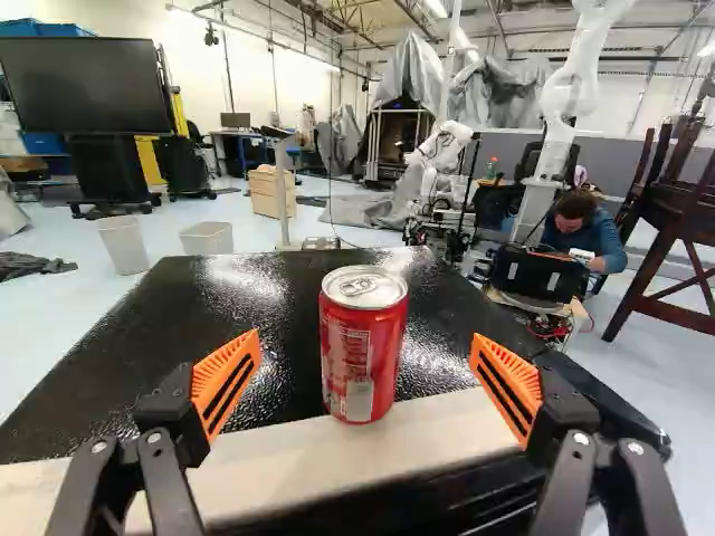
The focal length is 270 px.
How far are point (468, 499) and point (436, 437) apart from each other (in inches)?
1.53

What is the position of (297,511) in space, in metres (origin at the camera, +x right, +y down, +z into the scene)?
(-0.040, 0.133, 0.151)

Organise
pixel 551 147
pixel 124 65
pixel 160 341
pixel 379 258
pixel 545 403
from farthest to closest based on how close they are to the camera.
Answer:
1. pixel 124 65
2. pixel 551 147
3. pixel 379 258
4. pixel 160 341
5. pixel 545 403

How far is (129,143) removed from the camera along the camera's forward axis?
306.9cm

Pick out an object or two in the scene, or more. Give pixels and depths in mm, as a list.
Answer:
- can [365, 347]: 161 mm

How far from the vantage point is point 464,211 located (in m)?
2.12

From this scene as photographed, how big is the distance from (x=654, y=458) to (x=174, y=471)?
170 millimetres

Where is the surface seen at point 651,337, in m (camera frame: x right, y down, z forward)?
(1.785, 0.366, 1.649)

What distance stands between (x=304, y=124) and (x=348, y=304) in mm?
8621

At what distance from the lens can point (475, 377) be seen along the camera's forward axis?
0.24m

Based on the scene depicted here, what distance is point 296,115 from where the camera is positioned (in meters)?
7.40

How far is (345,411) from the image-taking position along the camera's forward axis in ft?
0.61

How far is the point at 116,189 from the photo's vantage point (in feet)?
10.55

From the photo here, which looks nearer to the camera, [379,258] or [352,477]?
[352,477]

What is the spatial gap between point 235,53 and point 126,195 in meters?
4.44

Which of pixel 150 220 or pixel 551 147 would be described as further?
pixel 150 220

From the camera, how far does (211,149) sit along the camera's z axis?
6.15 meters

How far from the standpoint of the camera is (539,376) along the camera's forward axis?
13.0 centimetres
